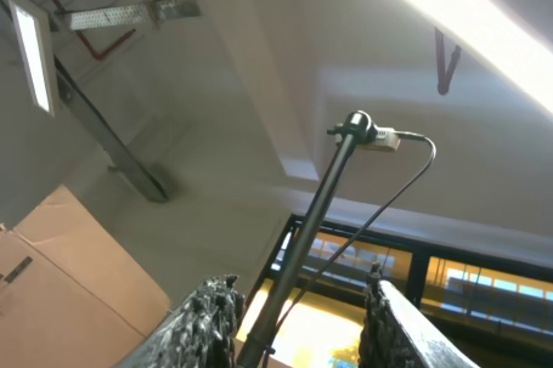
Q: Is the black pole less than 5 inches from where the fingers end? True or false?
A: False
